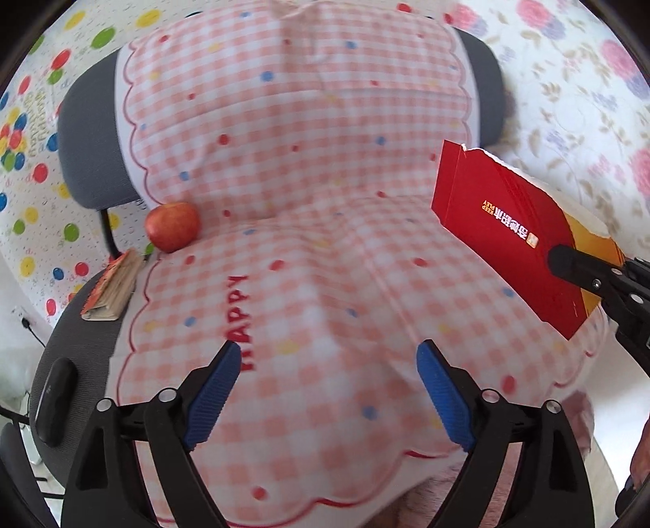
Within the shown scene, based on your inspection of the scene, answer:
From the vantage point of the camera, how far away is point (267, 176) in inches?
12.40

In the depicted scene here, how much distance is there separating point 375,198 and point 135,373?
0.385 meters

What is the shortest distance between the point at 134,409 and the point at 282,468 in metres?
0.096

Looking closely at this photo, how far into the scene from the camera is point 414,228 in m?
0.292

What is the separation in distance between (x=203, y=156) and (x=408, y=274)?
29.0cm

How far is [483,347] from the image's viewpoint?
0.165 meters

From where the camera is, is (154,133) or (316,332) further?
(154,133)

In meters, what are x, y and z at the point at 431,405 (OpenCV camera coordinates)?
(0.072, 0.088, 0.145)

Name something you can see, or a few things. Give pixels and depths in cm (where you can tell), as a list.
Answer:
- red packet (508, 240)
- checked cloth (325, 284): 22.0 cm

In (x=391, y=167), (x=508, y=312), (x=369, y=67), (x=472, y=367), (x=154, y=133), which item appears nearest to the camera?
(x=472, y=367)

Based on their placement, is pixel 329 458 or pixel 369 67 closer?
pixel 329 458

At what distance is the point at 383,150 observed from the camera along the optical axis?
1.129 ft

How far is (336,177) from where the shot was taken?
1.185 feet

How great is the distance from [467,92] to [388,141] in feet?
0.665

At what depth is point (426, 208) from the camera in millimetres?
342

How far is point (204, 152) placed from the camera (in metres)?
0.270

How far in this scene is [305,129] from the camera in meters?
0.289

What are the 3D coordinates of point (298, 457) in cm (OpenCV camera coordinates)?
(-1.7, 10.6, 11.9)
